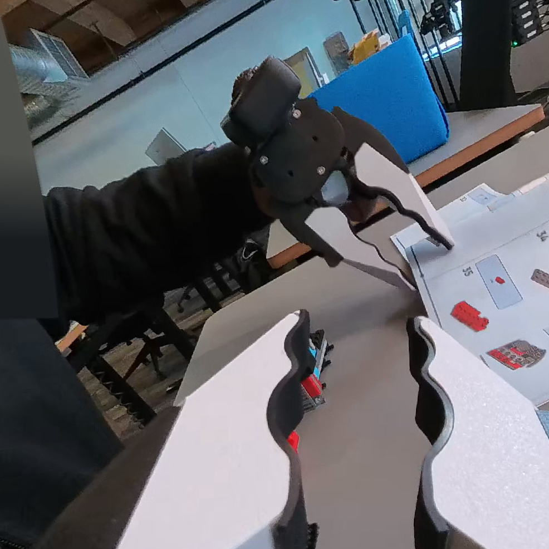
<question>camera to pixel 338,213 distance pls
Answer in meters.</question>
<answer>Approximately 0.355 m.</answer>
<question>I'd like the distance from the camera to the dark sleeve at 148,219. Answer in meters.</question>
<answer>Approximately 0.471 m.</answer>
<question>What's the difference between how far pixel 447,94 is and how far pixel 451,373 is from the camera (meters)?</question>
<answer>Approximately 4.858 m.</answer>
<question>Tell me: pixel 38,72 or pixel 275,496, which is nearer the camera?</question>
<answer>Pixel 275,496.</answer>
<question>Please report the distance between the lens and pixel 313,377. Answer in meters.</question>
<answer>Approximately 0.314 m.</answer>
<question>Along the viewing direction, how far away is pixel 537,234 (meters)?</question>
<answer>Approximately 0.316 m.</answer>
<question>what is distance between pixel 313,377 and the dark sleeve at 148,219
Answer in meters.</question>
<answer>Approximately 0.241 m.</answer>
